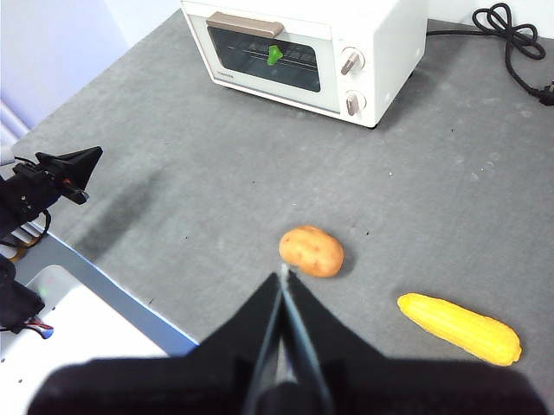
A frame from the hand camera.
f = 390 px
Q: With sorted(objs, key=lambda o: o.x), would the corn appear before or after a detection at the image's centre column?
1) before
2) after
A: 2
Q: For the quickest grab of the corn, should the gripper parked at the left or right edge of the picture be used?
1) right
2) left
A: 1
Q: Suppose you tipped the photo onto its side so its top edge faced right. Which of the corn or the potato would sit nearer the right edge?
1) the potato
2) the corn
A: 1
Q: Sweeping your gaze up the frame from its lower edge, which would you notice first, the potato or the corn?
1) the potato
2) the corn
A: 2
